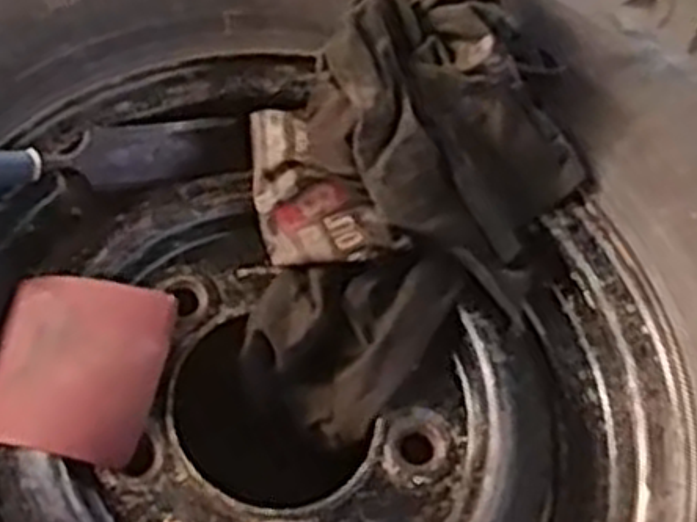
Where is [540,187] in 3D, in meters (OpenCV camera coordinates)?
(0.111, -0.044, 0.691)

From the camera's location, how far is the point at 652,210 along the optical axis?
687 millimetres

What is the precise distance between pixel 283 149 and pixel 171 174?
86 mm

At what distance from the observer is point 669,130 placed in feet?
2.261

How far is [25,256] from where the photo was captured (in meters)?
0.684

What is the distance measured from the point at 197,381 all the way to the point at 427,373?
14.1 centimetres

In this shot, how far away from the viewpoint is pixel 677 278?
674 mm

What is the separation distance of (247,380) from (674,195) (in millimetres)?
268

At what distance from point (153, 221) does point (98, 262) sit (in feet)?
0.136

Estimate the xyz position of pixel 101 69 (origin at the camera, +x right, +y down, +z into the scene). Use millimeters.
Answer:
(-152, -118, 683)

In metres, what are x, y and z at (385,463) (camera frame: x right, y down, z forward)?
(0.019, 0.111, 0.642)

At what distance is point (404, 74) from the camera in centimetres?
65.4

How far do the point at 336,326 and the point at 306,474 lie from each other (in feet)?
0.317

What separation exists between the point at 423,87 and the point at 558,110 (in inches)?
3.50

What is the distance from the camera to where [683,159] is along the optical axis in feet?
2.246

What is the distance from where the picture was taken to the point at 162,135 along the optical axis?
700 millimetres

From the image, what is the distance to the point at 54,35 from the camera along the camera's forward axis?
0.671 meters

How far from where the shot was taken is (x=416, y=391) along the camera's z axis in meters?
0.663
